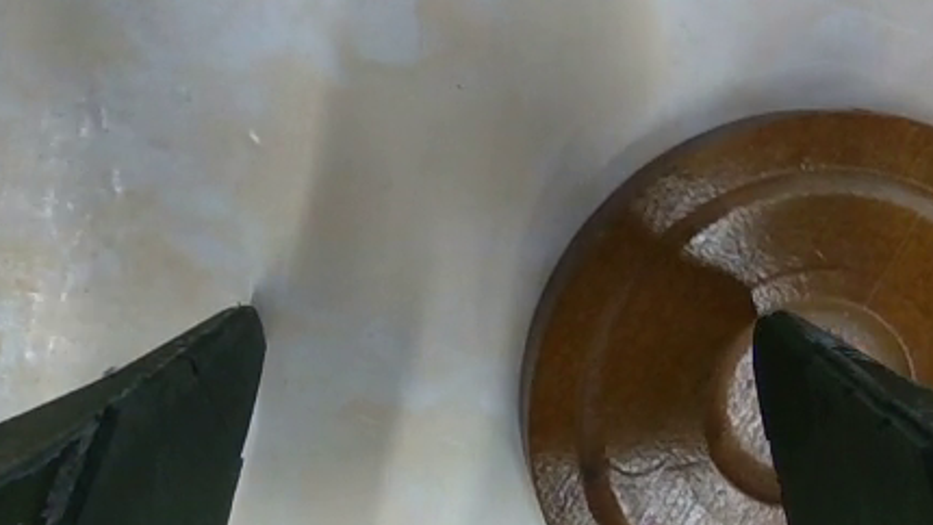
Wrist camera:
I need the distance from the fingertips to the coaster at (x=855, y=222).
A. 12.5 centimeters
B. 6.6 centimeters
B.
